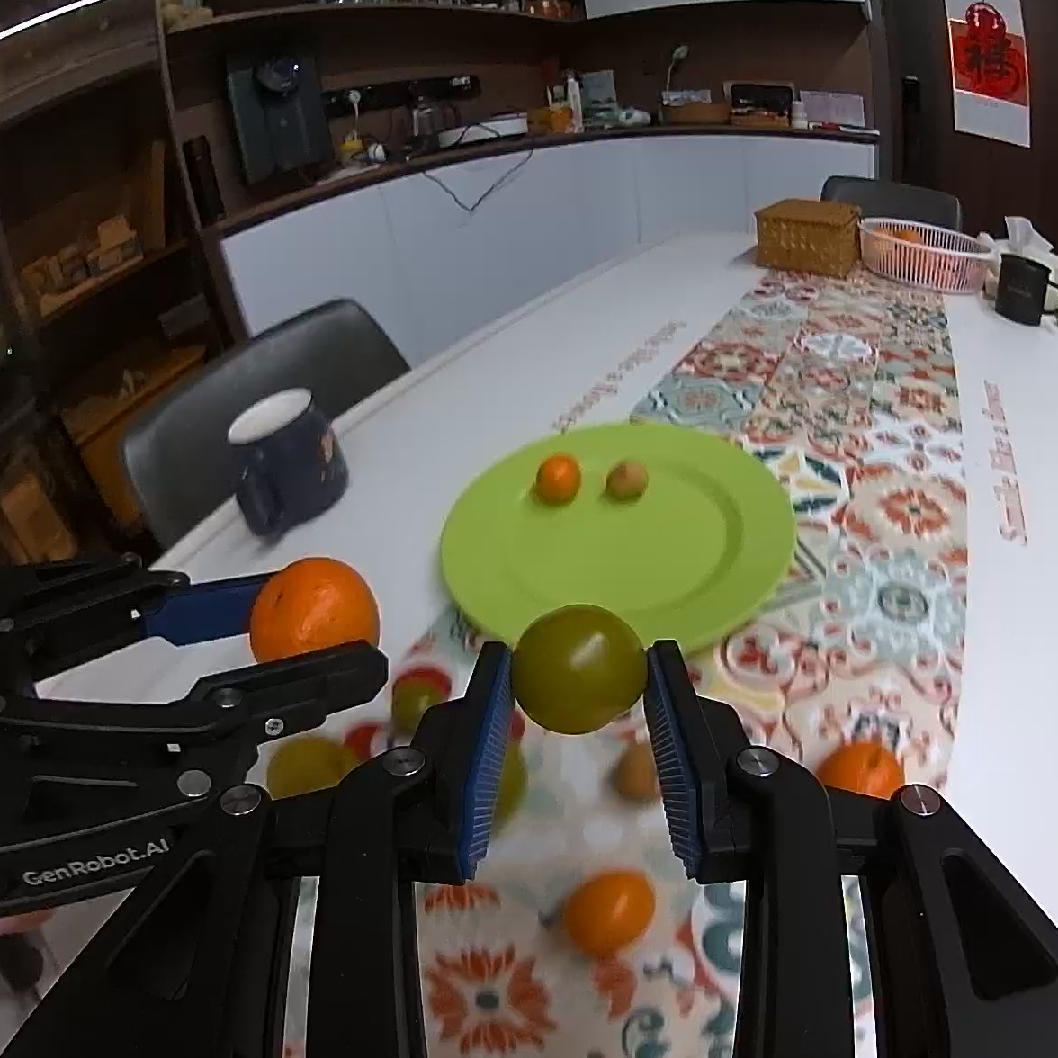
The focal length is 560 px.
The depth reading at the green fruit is 0.11 meters.
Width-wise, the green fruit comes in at 0.03 meters.
